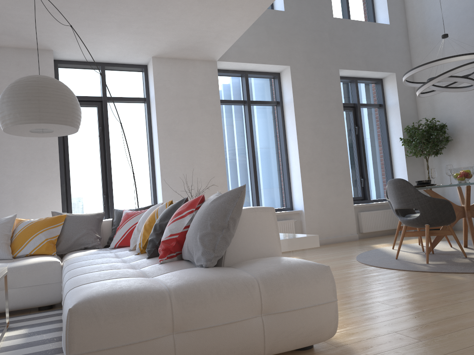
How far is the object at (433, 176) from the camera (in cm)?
491.4
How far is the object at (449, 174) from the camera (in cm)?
445.7
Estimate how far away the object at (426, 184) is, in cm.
446.7
